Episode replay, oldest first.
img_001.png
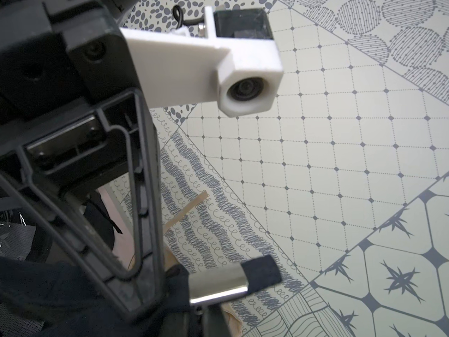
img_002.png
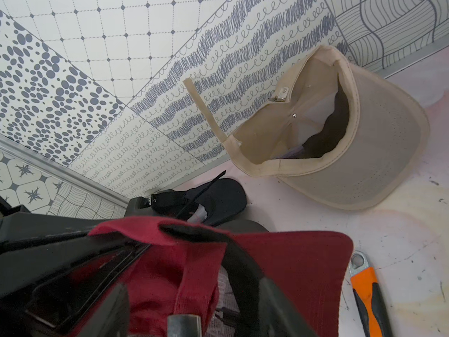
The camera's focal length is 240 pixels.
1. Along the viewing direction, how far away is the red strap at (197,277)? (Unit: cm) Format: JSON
{"value_cm": 12.9}
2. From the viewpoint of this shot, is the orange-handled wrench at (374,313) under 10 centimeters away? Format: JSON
{"value": false}
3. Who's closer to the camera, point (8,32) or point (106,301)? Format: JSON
{"value": "point (106,301)"}
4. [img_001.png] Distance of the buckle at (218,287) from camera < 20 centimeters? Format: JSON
{"value": true}
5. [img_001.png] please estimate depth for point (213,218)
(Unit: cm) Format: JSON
{"value_cm": 53.7}
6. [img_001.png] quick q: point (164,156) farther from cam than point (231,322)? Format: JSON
{"value": true}
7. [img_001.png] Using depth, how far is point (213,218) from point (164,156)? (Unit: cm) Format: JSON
{"value_cm": 19.5}
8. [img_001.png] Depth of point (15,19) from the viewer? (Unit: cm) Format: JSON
{"value_cm": 7.0}
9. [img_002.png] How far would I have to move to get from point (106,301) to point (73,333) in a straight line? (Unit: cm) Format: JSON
{"value_cm": 9.2}
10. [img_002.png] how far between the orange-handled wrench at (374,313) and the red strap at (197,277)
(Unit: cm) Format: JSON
{"value_cm": 26.5}
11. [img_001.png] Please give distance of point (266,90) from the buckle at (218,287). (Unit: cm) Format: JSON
{"value_cm": 9.7}
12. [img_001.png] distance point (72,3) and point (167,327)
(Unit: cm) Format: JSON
{"value_cm": 10.6}
